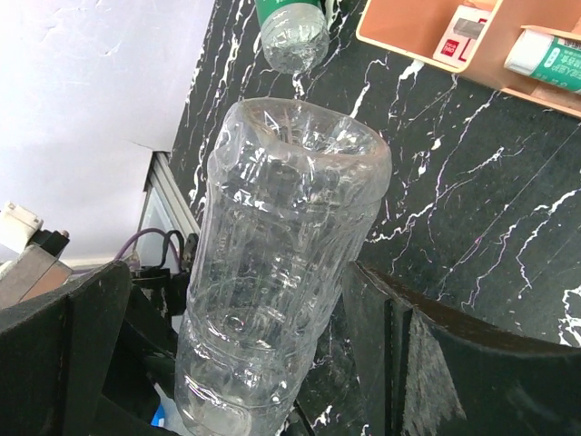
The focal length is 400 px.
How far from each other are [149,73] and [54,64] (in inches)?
5.63

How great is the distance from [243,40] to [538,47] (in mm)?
398

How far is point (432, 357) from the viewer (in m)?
0.080

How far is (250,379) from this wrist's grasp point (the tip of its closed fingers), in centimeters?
7.0

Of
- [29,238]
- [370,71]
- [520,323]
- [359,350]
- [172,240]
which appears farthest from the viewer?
[172,240]

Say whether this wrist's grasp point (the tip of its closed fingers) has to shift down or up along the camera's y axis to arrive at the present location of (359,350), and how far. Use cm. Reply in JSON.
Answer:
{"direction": "down", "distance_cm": 2.4}

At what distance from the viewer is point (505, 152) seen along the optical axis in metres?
0.275

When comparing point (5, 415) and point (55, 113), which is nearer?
point (5, 415)

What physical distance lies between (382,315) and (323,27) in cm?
34.5

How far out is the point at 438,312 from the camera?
9.5cm

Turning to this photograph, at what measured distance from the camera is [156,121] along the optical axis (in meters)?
0.708

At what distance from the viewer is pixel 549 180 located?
255 mm

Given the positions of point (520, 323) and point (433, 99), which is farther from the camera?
point (433, 99)

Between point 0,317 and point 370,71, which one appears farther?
point 370,71

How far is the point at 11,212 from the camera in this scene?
178 millimetres

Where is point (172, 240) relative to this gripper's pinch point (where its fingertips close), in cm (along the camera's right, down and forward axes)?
(-19.9, 2.3, 56.7)

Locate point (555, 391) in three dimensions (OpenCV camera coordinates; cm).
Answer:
(3.4, 2.2, 5.3)

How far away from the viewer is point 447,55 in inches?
11.14

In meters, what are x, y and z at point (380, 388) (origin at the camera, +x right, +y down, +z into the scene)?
(0.024, 0.046, 0.109)

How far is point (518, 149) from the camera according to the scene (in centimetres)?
26.9

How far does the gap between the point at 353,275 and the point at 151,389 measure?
189 mm

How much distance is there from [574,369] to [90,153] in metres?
0.767

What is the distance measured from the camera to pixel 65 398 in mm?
92

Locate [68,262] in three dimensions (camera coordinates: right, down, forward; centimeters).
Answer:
(-48.7, 9.9, 82.1)

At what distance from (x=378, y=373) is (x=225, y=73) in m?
0.525

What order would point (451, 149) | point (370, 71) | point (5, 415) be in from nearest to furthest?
point (5, 415) → point (451, 149) → point (370, 71)

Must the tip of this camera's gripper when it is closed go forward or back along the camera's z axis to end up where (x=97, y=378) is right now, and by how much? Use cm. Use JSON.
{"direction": "back", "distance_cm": 3.5}
